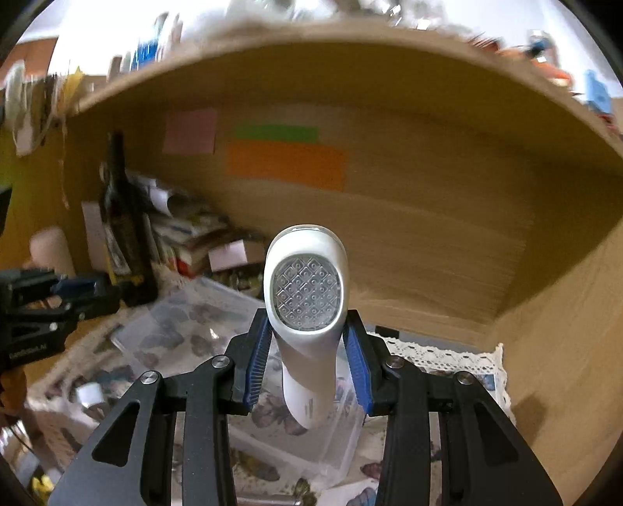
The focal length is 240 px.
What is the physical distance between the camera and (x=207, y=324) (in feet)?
1.08

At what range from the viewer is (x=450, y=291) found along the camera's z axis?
0.34m

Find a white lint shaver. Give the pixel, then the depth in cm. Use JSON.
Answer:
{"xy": [306, 304], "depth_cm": 10.1}

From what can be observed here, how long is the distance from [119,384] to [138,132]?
0.51 meters

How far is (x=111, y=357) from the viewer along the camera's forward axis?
0.725 feet

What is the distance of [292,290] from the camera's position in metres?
0.10

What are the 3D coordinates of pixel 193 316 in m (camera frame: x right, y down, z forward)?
(-0.184, 0.098, 0.334)

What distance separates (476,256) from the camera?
0.31m

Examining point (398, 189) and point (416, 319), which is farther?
point (416, 319)

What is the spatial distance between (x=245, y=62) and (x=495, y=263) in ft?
1.38

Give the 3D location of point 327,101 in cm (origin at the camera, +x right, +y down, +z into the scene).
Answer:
(2.4, -21.6, 29.2)

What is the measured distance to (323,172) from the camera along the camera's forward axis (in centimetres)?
34.4

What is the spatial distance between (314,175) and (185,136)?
0.28 meters

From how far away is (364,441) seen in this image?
19.1 centimetres

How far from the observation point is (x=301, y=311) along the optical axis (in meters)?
0.10

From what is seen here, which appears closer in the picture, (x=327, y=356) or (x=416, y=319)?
(x=327, y=356)

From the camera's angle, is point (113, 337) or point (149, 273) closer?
point (113, 337)

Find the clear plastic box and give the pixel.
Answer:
(320,440)

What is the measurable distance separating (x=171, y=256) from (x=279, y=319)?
1.079 ft
